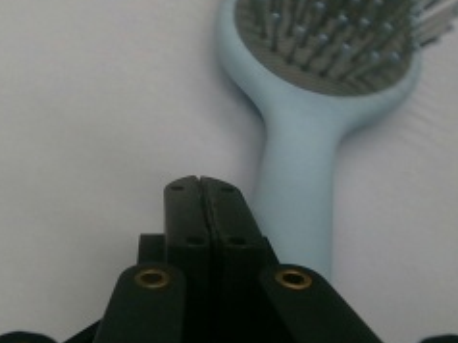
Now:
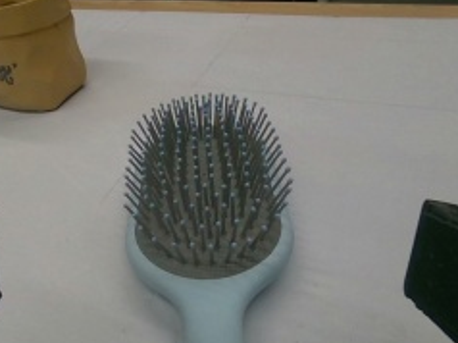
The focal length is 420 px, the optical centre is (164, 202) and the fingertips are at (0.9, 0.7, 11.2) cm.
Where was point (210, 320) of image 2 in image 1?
[301, 138]
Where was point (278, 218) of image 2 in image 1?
[413, 50]
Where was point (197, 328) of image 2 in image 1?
[283, 142]
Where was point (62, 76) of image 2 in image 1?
out of view
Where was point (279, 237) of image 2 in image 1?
[407, 72]
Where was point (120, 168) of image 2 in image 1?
out of view
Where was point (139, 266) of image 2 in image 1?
[229, 50]
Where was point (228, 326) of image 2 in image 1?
[320, 150]
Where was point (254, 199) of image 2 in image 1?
[397, 17]
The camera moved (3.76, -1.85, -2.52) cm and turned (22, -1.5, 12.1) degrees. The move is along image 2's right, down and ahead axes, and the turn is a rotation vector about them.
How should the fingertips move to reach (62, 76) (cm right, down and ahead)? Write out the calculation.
In image 1: out of view, so can't triangulate
Estimated depth: about 30.3 cm
Right of the camera = (x - centre x) * depth / focal length = (62 - 164) * 30.3 / 420 = -7.4 cm
Down from the camera = (y - centre y) * depth / focal length = (76 - 202) * 30.3 / 420 = -9.1 cm
From the fingertips = (right, down, depth) - fingertips = (-7.4, -9.1, 30.3) - (0.9, 0.7, 11.2) = (-8.3, -9.8, 19.1) cm
Between the fingers? no
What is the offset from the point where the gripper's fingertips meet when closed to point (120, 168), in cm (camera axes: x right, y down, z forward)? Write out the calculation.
In image 1: out of view, so can't triangulate
Estimated depth: about 24.8 cm
Right of the camera = (x - centre x) * depth / focal length = (120 - 164) * 24.8 / 420 = -2.6 cm
Down from the camera = (y - centre y) * depth / focal length = (168 - 202) * 24.8 / 420 = -2.0 cm
From the fingertips = (right, down, depth) - fingertips = (-2.6, -2.0, 24.8) - (0.9, 0.7, 11.2) = (-3.5, -2.7, 13.6) cm
Between the fingers? no
